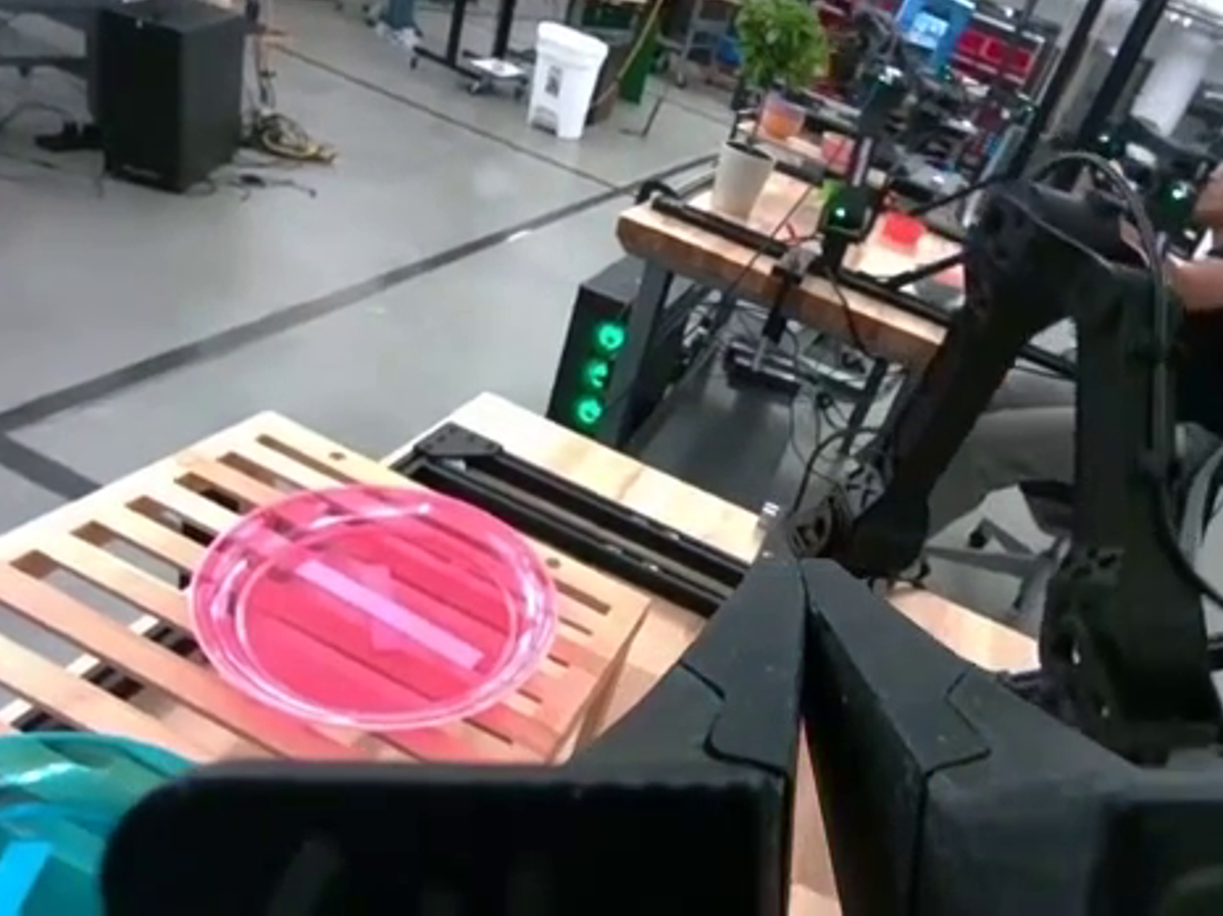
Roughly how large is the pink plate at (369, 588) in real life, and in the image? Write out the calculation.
True size ≈ 15.2 cm
Edge pixels: (193, 609), (553, 609)
Size in the image = 553 − 193 = 360 px
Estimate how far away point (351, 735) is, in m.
0.341
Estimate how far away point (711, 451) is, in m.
2.507
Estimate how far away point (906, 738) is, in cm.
6.3
